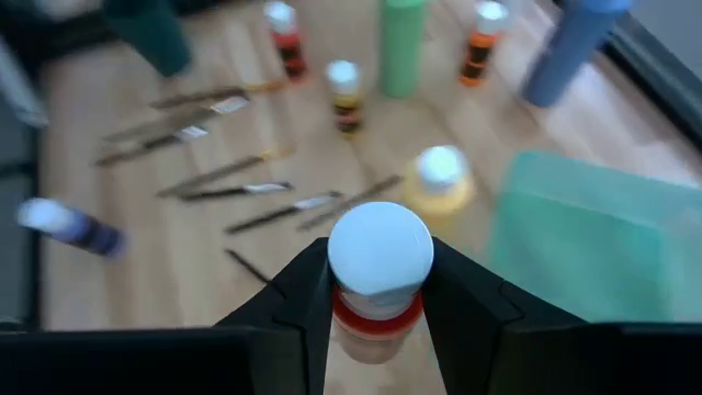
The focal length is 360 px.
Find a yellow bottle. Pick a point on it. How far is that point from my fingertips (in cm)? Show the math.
Where the fingertips would meet: pixel (383, 257), depth ≈ 10.9 cm
Yellow bottle: pixel (440, 190), depth ≈ 23.5 cm
Forward = object depth − fingertip depth = 23.5 − 10.9 = 12.6 cm
Right of the fingertips ≈ 5.0 cm
Down from the fingertips ≈ -2.3 cm
Distance = √(forward² + right² + down²) = √(12.6² + 5.0² + (-2.3)²) = 13.7 cm
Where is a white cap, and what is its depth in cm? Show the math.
Position in the image: (381, 245)
Opposite edges: (380, 202), (380, 318)
Span in the image = 318 − 202 = 116 px
True span ≈ 3.1 cm
Distance = focal length × true span ÷ span in the image = 360 × 3.1 ÷ 116 = 9.6 cm
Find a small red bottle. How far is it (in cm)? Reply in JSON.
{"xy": [281, 18], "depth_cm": 39.3}
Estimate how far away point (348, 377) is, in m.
0.33
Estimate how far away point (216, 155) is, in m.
0.44
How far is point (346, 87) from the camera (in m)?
0.35
